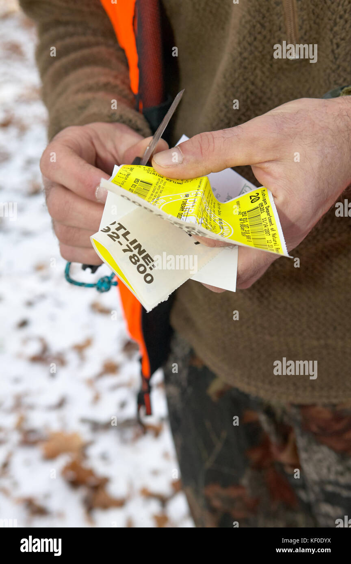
[request] Say the depth of the yellow printed strip at pixel x=206, y=207.
[reply] Approx. 24.9 cm
[request] What is the direct line distance between the teal rope at pixel x=98, y=285 and the dry brown leaf at pixel x=81, y=475?
[reply] Approx. 43.7 cm
[request] Give me the difference in range between the spot at pixel x=48, y=423 and the spot at pixel x=254, y=460, the first being farther.
[reply] Approx. 28.6 cm
[request] farther from camera: the teal rope than the dry brown leaf at pixel x=81, y=475? Reply YES or NO.
[reply] NO
[request] Guess how far the spot at pixel x=104, y=465 is from the lens.
[reply] Approx. 68.4 cm
[request] What's the camera depth reading for the spot at pixel x=86, y=476?
[reply] Approx. 66.7 cm
